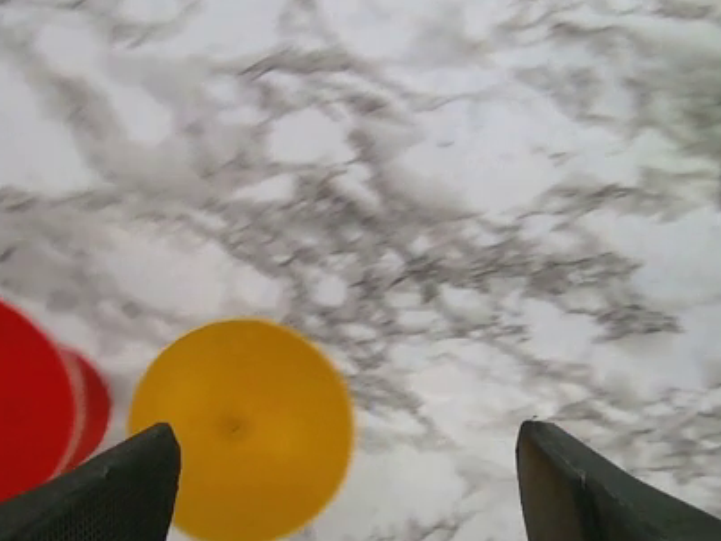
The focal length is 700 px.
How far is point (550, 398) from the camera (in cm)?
46.9
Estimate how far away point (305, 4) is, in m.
0.46
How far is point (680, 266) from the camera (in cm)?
50.7
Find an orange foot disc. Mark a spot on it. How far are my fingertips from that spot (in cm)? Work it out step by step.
Where the fingertips would meet: pixel (348, 437), depth ≈ 14.9 cm
Orange foot disc: pixel (254, 403), depth ≈ 25.8 cm
Forward = object depth - fingertip depth = 25.8 - 14.9 = 10.9 cm
Right of the fingertips ≈ -3.9 cm
Down from the fingertips ≈ 0.1 cm
Straight-line distance = sqrt(forward^2 + right^2 + down^2) = sqrt(10.9^2 + (-3.9)^2 + 0.1^2) = 11.6 cm
